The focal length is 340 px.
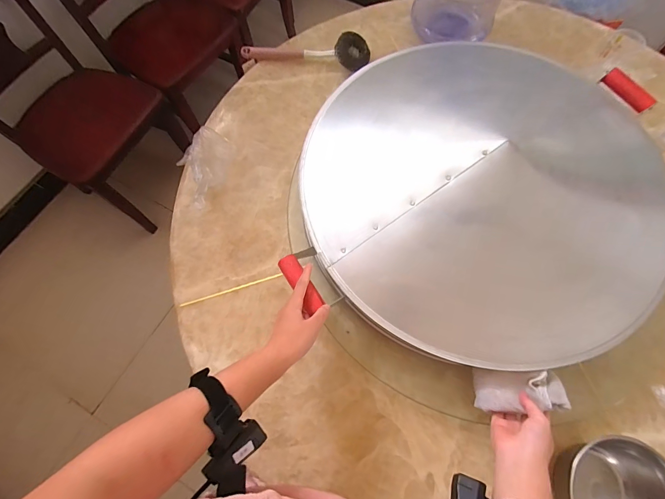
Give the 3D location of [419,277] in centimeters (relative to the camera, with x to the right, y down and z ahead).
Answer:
(13.8, 4.4, 54.2)

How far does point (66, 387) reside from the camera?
1560 mm

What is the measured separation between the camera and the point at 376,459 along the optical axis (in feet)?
1.781

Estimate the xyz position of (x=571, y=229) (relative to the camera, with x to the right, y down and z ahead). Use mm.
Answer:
(361, -30, 514)

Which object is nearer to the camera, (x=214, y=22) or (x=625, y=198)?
(x=625, y=198)

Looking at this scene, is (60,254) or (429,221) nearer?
(429,221)

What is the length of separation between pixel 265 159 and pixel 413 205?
0.370 m

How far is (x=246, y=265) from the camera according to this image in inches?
26.04

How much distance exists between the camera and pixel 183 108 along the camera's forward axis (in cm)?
134.1

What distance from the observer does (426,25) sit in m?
0.839

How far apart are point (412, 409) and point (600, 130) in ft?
1.889

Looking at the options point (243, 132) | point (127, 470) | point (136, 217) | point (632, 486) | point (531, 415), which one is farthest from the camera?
point (136, 217)

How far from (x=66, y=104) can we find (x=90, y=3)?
0.393 m

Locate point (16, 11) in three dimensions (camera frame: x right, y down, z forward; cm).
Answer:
(-105.6, -79.3, 113.4)

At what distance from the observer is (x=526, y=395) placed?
0.481 meters

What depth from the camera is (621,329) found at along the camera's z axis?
1.675 feet

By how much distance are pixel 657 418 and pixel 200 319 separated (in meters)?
0.798

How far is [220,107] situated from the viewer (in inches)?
30.82

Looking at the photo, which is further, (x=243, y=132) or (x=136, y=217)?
(x=136, y=217)

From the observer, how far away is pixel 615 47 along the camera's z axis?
78.6 cm

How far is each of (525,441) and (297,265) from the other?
14.89 inches

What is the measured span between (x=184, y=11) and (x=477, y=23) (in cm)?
131.4

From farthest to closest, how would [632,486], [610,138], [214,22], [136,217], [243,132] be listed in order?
[214,22], [136,217], [243,132], [610,138], [632,486]
